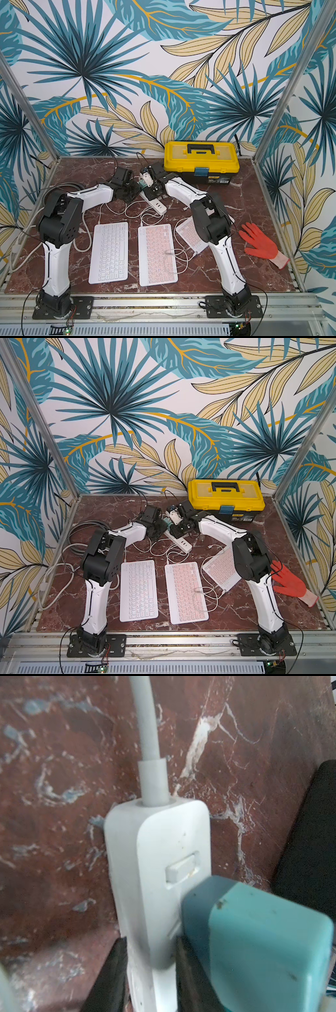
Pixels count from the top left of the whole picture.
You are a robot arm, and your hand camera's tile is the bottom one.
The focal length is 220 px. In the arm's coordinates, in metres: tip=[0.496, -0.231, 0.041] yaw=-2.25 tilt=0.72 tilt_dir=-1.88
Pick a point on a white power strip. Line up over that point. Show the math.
White power strip: pixel (151, 863)
Spot straight below the gripper: (149, 946)
Offset right in the picture ~ -0.004 m
Offset up in the picture ~ 0.039 m
Picture right, in the arm's axes = (cos(yaw), sin(yaw)) = (cos(-2.25), sin(-2.25)) = (-0.628, -0.778)
Picture up, in the arm's axes = (-sin(yaw), cos(yaw)) = (0.778, -0.628)
Move = offset right * picture right + offset up * picture up = -0.004 * (-0.628, -0.778) + 0.039 * (0.778, -0.628) = (0.033, -0.021) m
New position = tip + move = (0.496, -0.231) + (0.033, -0.021) = (0.529, -0.252) m
Length of the move = sqrt(0.033**2 + (-0.021)**2) = 0.039 m
Lined up already (within 0.02 m)? 0.039 >= 0.02, so no
